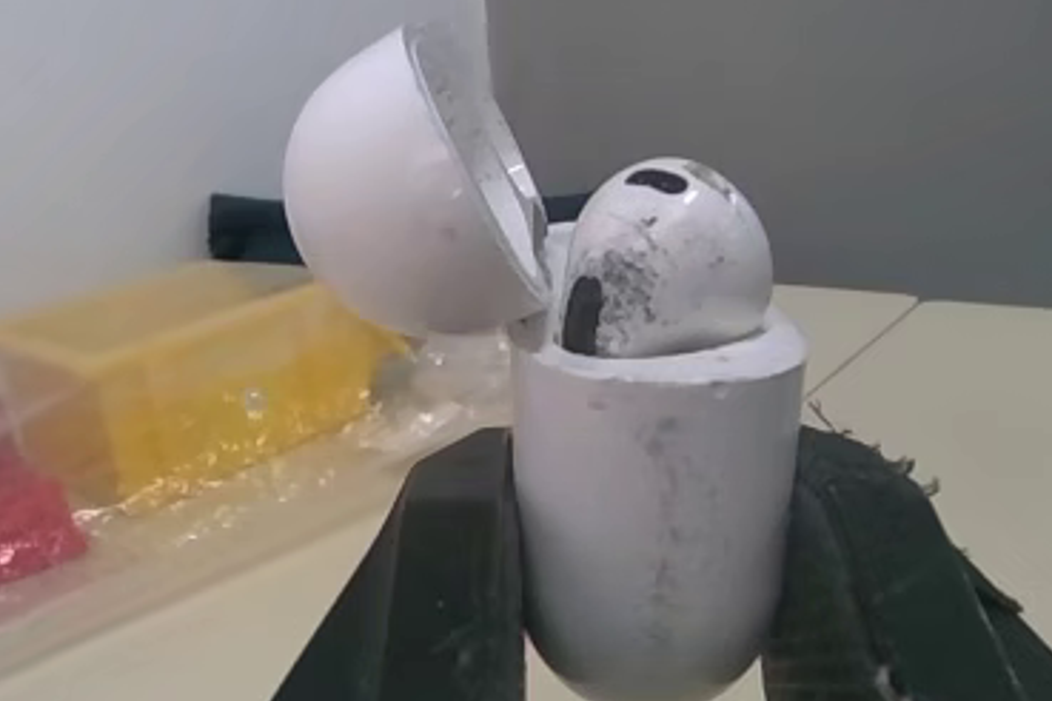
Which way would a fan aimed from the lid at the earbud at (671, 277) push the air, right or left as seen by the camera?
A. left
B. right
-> B
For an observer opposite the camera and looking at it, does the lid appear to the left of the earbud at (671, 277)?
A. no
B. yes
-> A
